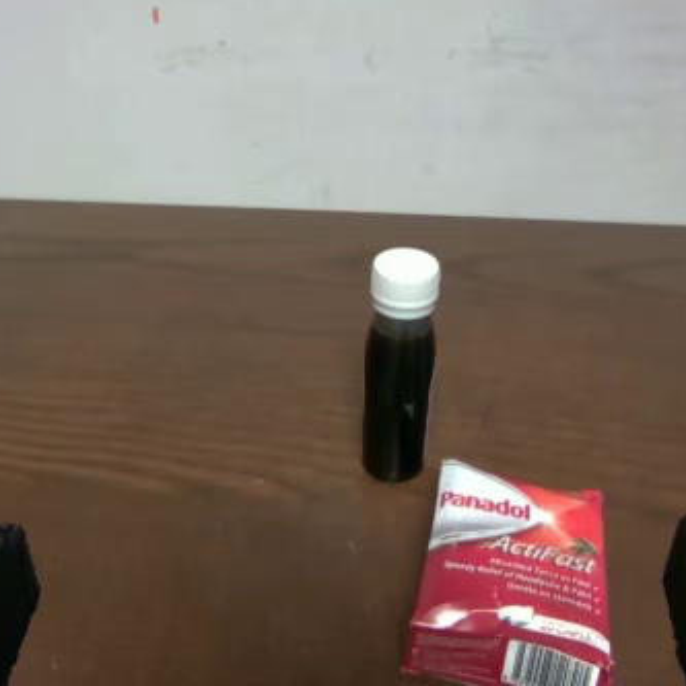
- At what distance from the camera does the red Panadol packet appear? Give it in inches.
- 9.1 inches
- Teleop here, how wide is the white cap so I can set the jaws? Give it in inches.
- 1.1 inches
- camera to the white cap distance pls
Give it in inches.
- 11.3 inches
